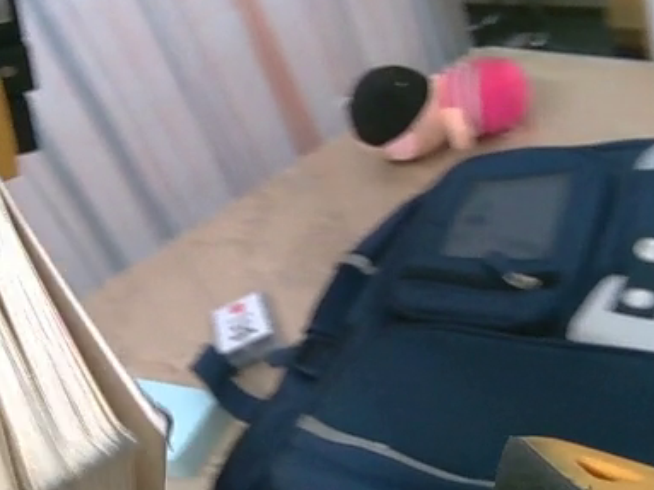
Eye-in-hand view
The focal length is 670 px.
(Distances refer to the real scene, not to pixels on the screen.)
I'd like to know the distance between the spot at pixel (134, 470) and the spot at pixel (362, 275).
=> Straight line: 18.2 inches.
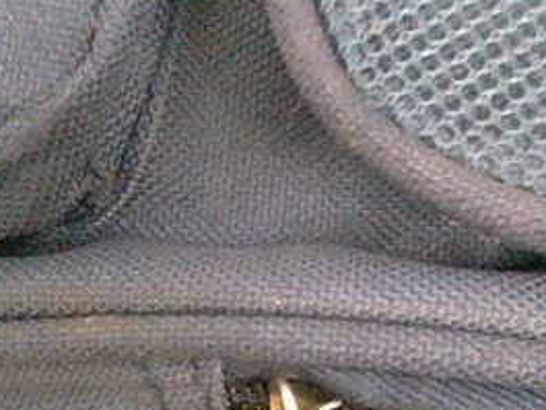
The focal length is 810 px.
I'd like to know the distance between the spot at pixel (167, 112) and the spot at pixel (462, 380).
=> Straight line: 1.8 inches.
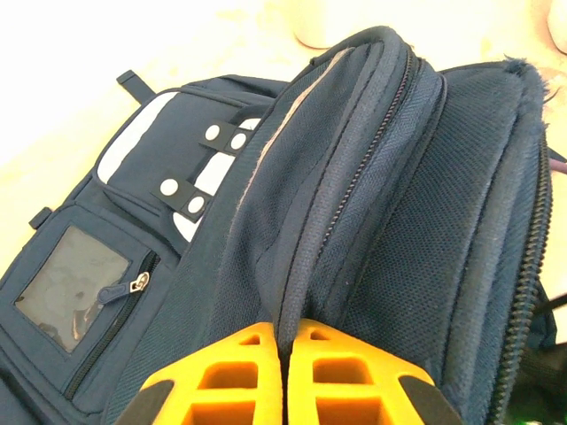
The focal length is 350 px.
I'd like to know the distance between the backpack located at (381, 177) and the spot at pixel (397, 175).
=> Straight line: 0.3 inches.
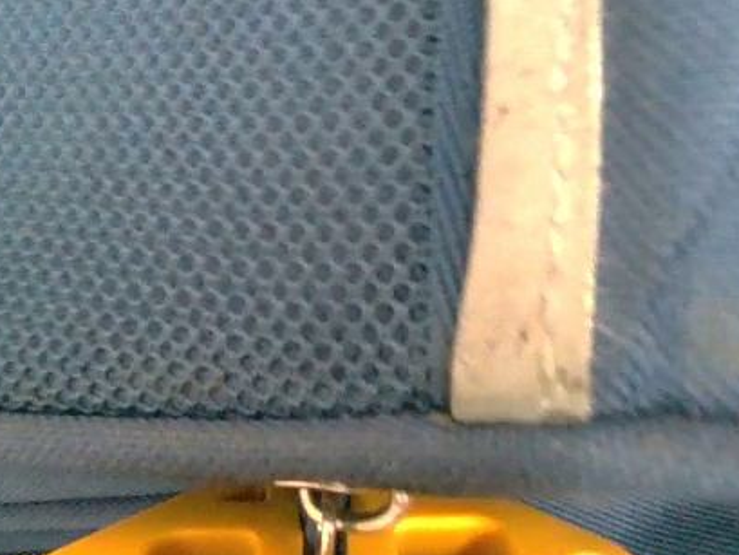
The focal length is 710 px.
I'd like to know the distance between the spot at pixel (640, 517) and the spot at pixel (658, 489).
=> Straight line: 1.7 inches.
